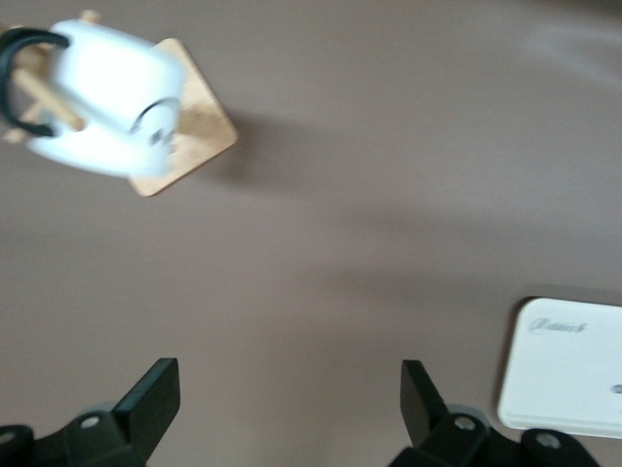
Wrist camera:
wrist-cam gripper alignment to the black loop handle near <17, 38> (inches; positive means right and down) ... -6.6, -6.9
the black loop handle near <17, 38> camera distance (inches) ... 8.8
